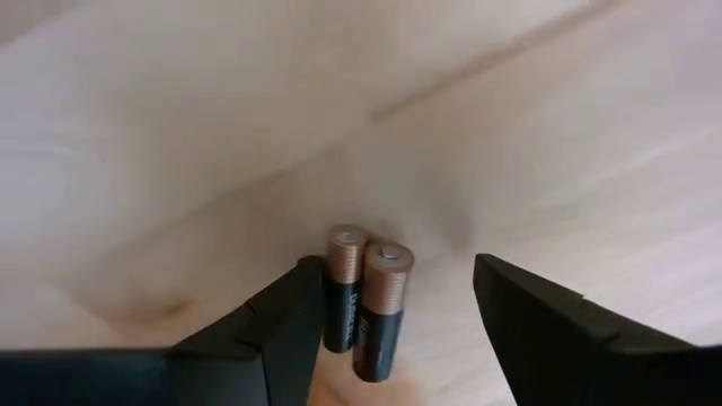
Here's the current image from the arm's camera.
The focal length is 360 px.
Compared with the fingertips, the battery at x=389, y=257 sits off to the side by 3 mm left.
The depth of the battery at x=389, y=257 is 96 mm.
